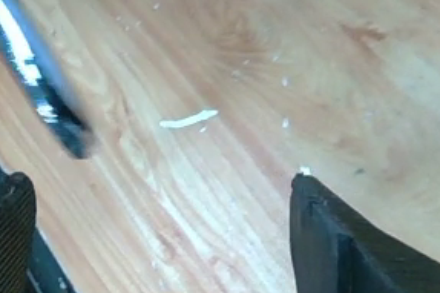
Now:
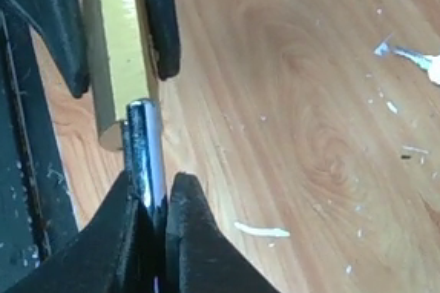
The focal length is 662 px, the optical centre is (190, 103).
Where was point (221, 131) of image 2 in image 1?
[120, 36]
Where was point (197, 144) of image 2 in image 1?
[100, 60]
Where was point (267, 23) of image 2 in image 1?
out of view
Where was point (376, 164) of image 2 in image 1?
[280, 6]
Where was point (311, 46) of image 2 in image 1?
out of view
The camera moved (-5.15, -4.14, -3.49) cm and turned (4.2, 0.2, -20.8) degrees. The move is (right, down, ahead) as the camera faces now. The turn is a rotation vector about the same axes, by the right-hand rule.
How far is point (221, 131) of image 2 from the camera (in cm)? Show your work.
Same point in image 1: (120, 36)
Lens distortion: small
Without the rotation = (120, 36) rotated by (-4.2, -0.2, 20.8) degrees = (138, 63)
Shift in x = 138 − 221 = -83 px
Pixels from centre = 138 − 190 = -52 px
Depth = (focal length × move right − pixels from centre × move ahead) / shift = (662 × (-5.15) − (-52) × (-3.49)) / (-83) = (-3409.3 − 181.48) / (-83) = -3590.78 / (-83) = 43.3 cm
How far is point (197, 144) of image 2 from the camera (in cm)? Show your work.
Same point in image 1: (100, 60)
Lens distortion: small
Without the rotation = (100, 60) rotated by (-4.2, -0.2, 20.8) degrees = (110, 78)
Shift in x = 110 − 197 = -87 px
Pixels from centre = 110 − 190 = -80 px
Depth = (focal length × move right − pixels from centre × move ahead) / shift = (662 × (-5.15) − (-80) × (-3.49)) / (-87) = (-3409.3 − 279.2) / (-87) = -3688.5 / (-87) = 42.4 cm
